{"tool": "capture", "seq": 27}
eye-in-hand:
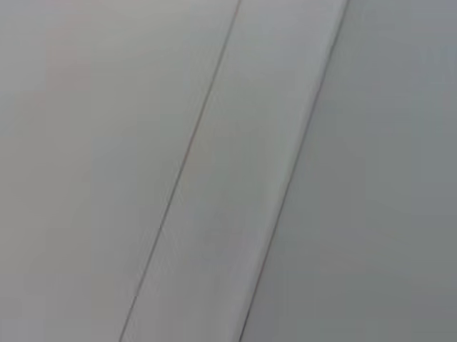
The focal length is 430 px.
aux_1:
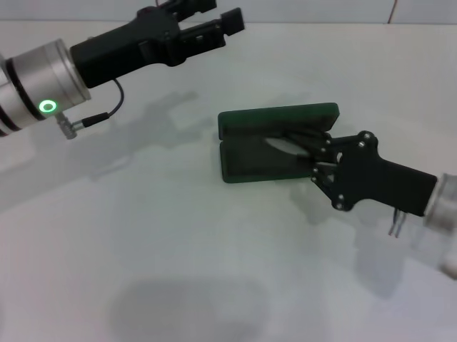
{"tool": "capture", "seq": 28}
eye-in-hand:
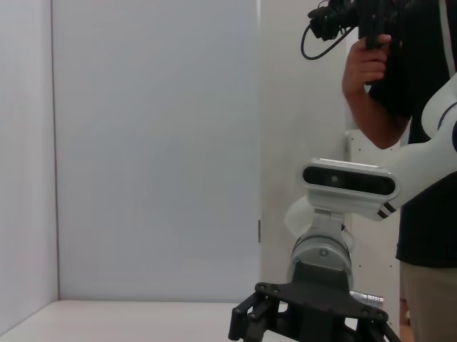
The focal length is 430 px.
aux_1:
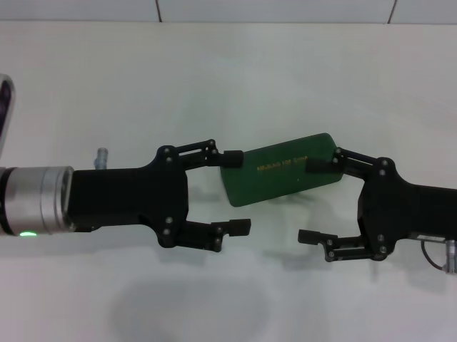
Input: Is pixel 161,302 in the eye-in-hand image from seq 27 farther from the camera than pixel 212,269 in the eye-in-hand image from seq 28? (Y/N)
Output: N.
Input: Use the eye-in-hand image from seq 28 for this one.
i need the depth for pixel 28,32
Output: 72 centimeters.
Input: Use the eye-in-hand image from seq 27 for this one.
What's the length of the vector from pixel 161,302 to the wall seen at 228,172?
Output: 21 centimeters.
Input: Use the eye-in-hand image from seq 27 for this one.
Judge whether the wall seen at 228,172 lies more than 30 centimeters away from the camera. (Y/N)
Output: Y.
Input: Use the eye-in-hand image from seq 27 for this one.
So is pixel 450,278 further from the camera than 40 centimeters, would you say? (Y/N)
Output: Y.
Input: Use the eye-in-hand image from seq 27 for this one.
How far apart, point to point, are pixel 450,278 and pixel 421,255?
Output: 6 centimeters.
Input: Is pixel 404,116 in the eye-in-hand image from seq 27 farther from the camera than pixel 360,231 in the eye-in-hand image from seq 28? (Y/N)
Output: N.
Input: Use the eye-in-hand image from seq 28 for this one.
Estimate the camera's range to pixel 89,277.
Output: 82 centimeters.
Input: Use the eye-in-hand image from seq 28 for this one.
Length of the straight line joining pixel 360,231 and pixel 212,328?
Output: 96 centimeters.
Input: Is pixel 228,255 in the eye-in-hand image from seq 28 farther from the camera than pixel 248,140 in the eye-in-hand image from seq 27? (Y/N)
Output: Y.
